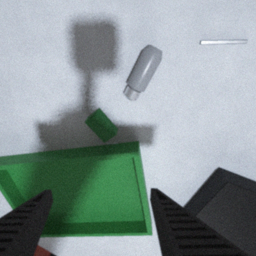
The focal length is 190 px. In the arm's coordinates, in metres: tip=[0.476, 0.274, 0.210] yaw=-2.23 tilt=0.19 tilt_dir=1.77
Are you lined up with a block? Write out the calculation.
Block: pixel (101, 125)
Spot straight below the gripper: (119, 120)
Error right in the image ≈ -0.018 m
Error up in the image ≈ 0.002 m
Image right, in the arm's axes = (cos(yaw), sin(yaw)) = (cos(-2.23), sin(-2.23)) = (-0.612, -0.790)
Image up, in the arm's axes = (-sin(yaw), cos(yaw)) = (0.790, -0.612)
Move = error right * image right + error up * image up = -0.018 * (-0.612, -0.790) + 0.002 * (0.790, -0.612) = (0.013, 0.013) m
New position = tip + move = (0.476, 0.274) + (0.013, 0.013) = (0.489, 0.287) m
Length of the move = sqrt(0.013^2 + 0.013^2) = 0.018 m
Lined up (within 0.02 m)? 0.018 < 0.02, so yes
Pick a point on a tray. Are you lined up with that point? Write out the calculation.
Tray: pixel (81, 188)
Spot straight below the gripper: (119, 120)
Error right in the image ≈ -0.059 m
Error up in the image ≈ -0.117 m
Image right, in the arm's axes = (cos(yaw), sin(yaw)) = (cos(-2.23), sin(-2.23)) = (-0.612, -0.790)
Image up, in the arm's axes = (-sin(yaw), cos(yaw)) = (0.790, -0.612)
Move = error right * image right + error up * image up = -0.059 * (-0.612, -0.790) + (-0.117) * (0.790, -0.612) = (-0.056, 0.118) m
New position = tip + move = (0.476, 0.274) + (-0.056, 0.118) = (0.420, 0.392) m
Length of the move = sqrt((-0.056)^2 + 0.118^2) = 0.131 m
Lined up (within 0.02 m)? 0.131 >= 0.02, so no
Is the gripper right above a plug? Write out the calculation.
Plug: pixel (143, 72)
Spot straight below the gripper: (119, 120)
Error right in the image ≈ 0.026 m
Error up in the image ≈ 0.062 m
Image right, in the arm's axes = (cos(yaw), sin(yaw)) = (cos(-2.23), sin(-2.23)) = (-0.612, -0.790)
Image up, in the arm's axes = (-sin(yaw), cos(yaw)) = (0.790, -0.612)
Move = error right * image right + error up * image up = 0.026 * (-0.612, -0.790) + 0.062 * (0.790, -0.612) = (0.033, -0.058) m
New position = tip + move = (0.476, 0.274) + (0.033, -0.058) = (0.509, 0.216) m
Length of the move = sqrt(0.033^2 + (-0.058)^2) = 0.067 m
Lined up (within 0.02 m)? 0.067 >= 0.02, so no
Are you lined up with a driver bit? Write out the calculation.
Driver bit: pixel (224, 42)
Spot straight below the gripper: (119, 120)
Error right in the image ≈ 0.099 m
Error up in the image ≈ 0.086 m
Image right, in the arm's axes = (cos(yaw), sin(yaw)) = (cos(-2.23), sin(-2.23)) = (-0.612, -0.790)
Image up, in the arm's axes = (-sin(yaw), cos(yaw)) = (0.790, -0.612)
Move = error right * image right + error up * image up = 0.099 * (-0.612, -0.790) + 0.086 * (0.790, -0.612) = (0.007, -0.131) m
New position = tip + move = (0.476, 0.274) + (0.007, -0.131) = (0.483, 0.143) m
Length of the move = sqrt(0.007^2 + (-0.131)^2) = 0.131 m
Lined up (within 0.02 m)? 0.131 >= 0.02, so no
